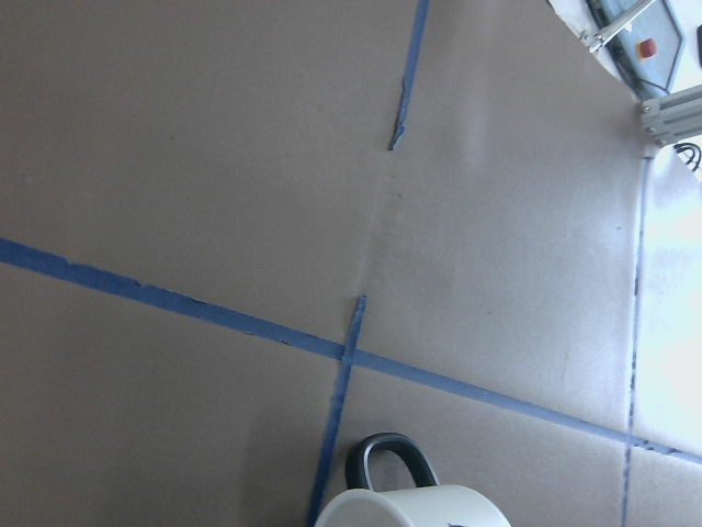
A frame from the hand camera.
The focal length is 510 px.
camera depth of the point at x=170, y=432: 25 centimeters
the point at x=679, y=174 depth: 71 centimeters
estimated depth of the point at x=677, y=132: 62 centimeters
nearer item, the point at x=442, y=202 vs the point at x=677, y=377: The point at x=442, y=202
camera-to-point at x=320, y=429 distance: 30 centimeters
